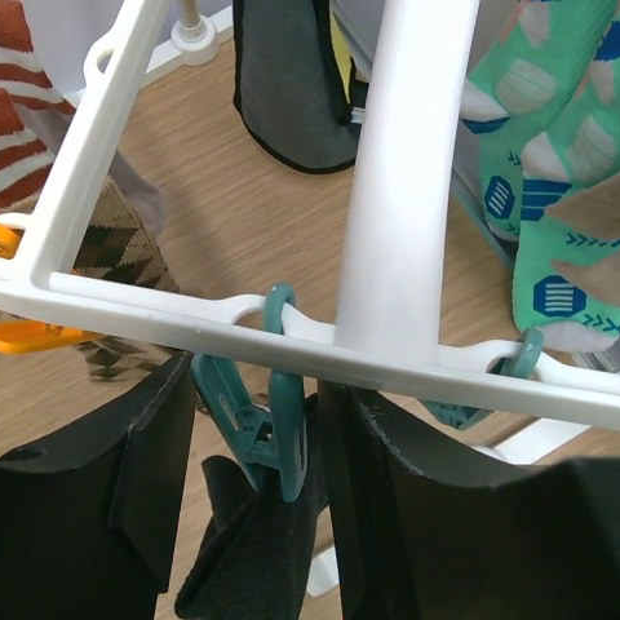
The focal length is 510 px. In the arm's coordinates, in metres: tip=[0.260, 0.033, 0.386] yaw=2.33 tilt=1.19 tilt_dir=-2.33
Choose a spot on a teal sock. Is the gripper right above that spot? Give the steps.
Teal sock: pixel (614, 125)
Spot straight below the gripper: (254, 370)
Gap right in the picture ≈ 0.235 m
Gap up in the picture ≈ 0.211 m
Picture right, in the arm's axes = (cos(yaw), sin(yaw)) = (cos(2.33), sin(2.33)) = (-0.688, 0.725)
Picture up, in the arm's axes = (-sin(yaw), cos(yaw)) = (-0.725, -0.688)
Move = gap right · picture right + gap up · picture up = 0.235 · (-0.688, 0.725) + 0.211 · (-0.725, -0.688) = (-0.315, 0.025) m
Goal = tip + move = (0.260, 0.033) + (-0.315, 0.025) = (-0.055, 0.058) m
Distance to move = √((-0.315)² + 0.025²) = 0.316 m
Lined up (within 0.02 m)? 0.316 ≥ 0.02, so no
